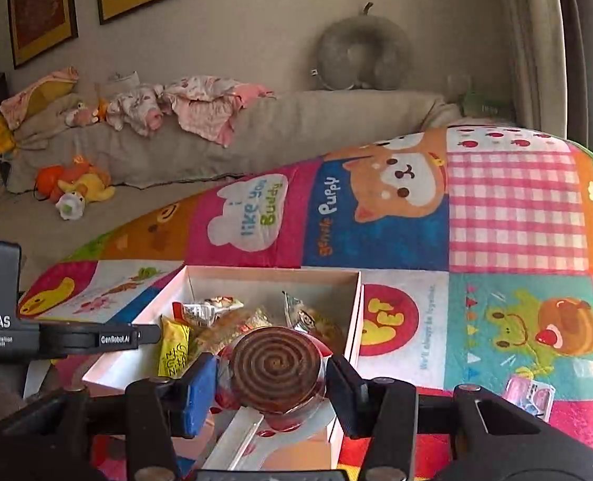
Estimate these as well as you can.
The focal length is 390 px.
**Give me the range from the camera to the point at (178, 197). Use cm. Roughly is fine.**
The point at (178, 197) sits 127 centimetres from the camera.

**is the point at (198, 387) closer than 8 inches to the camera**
Yes.

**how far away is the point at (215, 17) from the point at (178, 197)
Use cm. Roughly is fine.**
The point at (178, 197) and the point at (215, 17) sit about 77 centimetres from each other.

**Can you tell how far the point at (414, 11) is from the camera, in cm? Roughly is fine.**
The point at (414, 11) lies at roughly 112 centimetres from the camera.

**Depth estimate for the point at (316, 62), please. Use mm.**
The camera sees the point at (316, 62) at a depth of 1271 millimetres.

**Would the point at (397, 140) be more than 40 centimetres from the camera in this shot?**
Yes.

